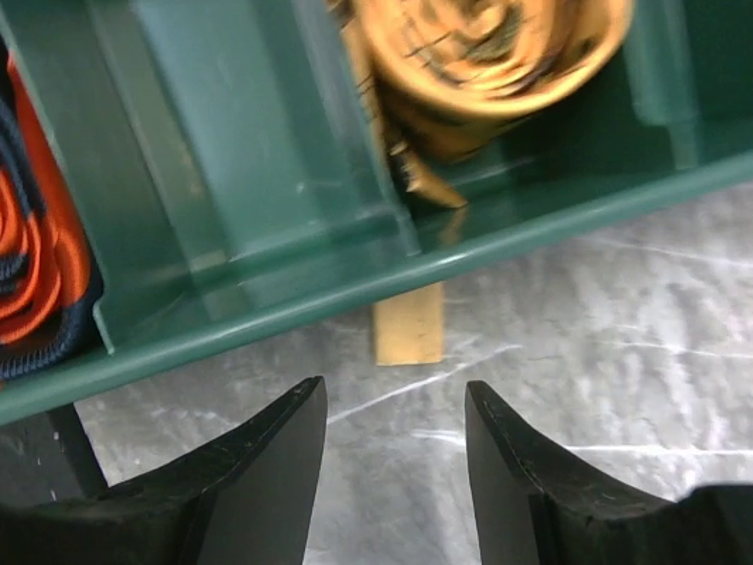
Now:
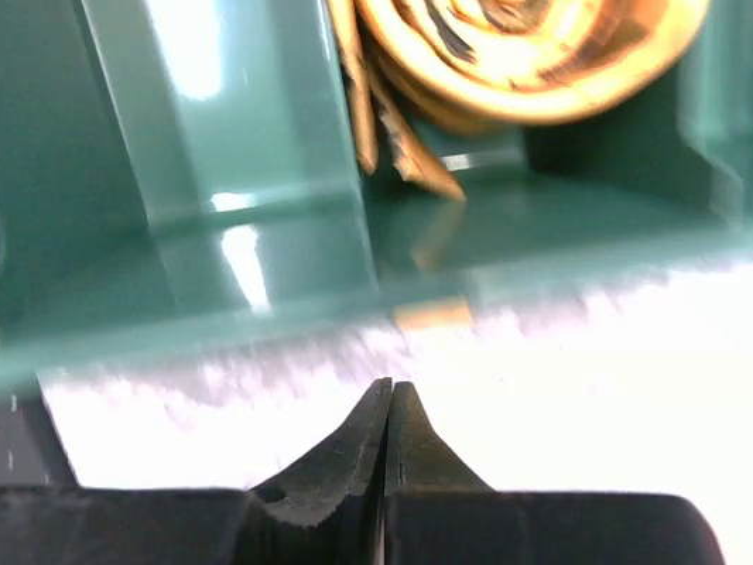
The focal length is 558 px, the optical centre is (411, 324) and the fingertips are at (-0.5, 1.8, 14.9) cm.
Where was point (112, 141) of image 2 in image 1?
[159, 215]
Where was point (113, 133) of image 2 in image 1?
[160, 208]
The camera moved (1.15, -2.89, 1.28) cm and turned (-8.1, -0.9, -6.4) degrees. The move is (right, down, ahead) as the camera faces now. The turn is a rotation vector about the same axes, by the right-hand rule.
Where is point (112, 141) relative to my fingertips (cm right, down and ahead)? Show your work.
Same point in image 1: (159, 215)
Lens distortion: small
Without the rotation = (159, 215) rotated by (8.1, 0.9, 6.4) degrees = (178, 103)
Disparity in x = 178 - 112 = 66 px
Pixels from centre = 178 - 411 = -233 px
Depth = (focal length · move right - pixels from centre · move ahead) / disparity = (558 · 1.15 - (-233) · 1.28) / 66 = (641.7 - (-298.24)) / 66 = 939.94 / 66 = 14.2 cm
Right of the camera = (x - centre x) · depth / focal length = (112 - 411) · 14.2 / 558 = -7.6 cm
Down from the camera = (y - centre y) · depth / focal length = (141 - 324) · 14.2 / 558 = -4.7 cm
Offset = (right, down, depth) - fingertips = (-7.6, -4.7, 14.2) - (-0.5, 1.8, 14.9) = (-7.1, -6.5, -0.7) cm
Between the fingers? no
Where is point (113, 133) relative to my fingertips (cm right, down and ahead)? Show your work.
Same point in image 1: (160, 208)
Lens distortion: small
Without the rotation = (160, 208) rotated by (8.1, 0.9, 6.4) degrees = (179, 96)
Disparity in x = 179 - 113 = 66 px
Pixels from centre = 179 - 411 = -232 px
Depth = (focal length · move right - pixels from centre · move ahead) / disparity = (558 · 1.15 - (-232) · 1.28) / 66 = (641.7 - (-296.96)) / 66 = 938.66 / 66 = 14.2 cm
Right of the camera = (x - centre x) · depth / focal length = (113 - 411) · 14.2 / 558 = -7.6 cm
Down from the camera = (y - centre y) · depth / focal length = (133 - 324) · 14.2 / 558 = -4.9 cm
Offset = (right, down, depth) - fingertips = (-7.6, -4.9, 14.2) - (-0.5, 1.8, 14.9) = (-7.1, -6.7, -0.7) cm
Between the fingers? no
